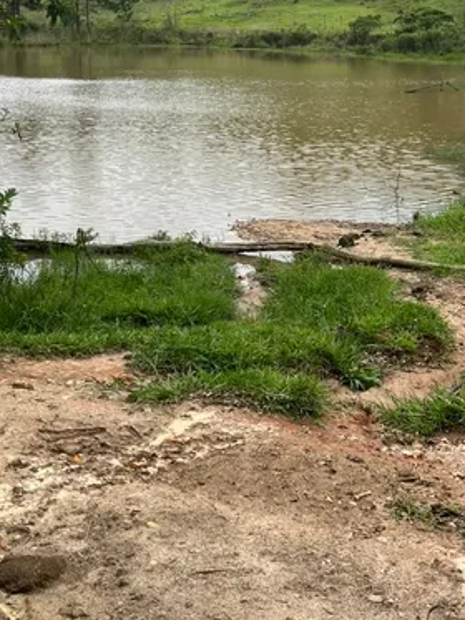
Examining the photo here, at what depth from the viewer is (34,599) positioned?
4.18 m

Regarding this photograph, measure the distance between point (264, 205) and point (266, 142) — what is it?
7.33 meters

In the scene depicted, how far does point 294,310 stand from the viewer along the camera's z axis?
30.7 feet

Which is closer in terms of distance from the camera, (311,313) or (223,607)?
(223,607)

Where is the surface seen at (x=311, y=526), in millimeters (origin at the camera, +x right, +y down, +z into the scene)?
(411, 1118, 4902)

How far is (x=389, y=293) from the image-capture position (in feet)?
32.2

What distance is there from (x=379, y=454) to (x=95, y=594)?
7.90 feet

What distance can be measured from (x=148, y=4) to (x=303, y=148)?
179ft

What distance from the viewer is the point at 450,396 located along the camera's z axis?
6874 mm

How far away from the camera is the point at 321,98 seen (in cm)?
3316

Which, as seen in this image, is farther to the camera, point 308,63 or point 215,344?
point 308,63

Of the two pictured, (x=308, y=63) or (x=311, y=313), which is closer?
(x=311, y=313)

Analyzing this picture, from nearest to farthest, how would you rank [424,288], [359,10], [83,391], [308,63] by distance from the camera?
[83,391] < [424,288] < [308,63] < [359,10]

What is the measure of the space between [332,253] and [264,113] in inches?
707

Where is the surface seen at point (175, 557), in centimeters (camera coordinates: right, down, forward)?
(-26, 116, 448)

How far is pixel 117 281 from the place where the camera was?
9.94 m

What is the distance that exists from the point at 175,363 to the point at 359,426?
1571 mm

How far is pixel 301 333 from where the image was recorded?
795 cm

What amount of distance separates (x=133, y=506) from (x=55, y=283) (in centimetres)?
464

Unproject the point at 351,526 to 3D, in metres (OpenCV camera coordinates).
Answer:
(0.62, 1.13, 4.93)

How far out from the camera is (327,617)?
406 cm

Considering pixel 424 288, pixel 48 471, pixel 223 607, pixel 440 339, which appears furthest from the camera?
pixel 424 288

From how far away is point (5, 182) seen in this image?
18.3m
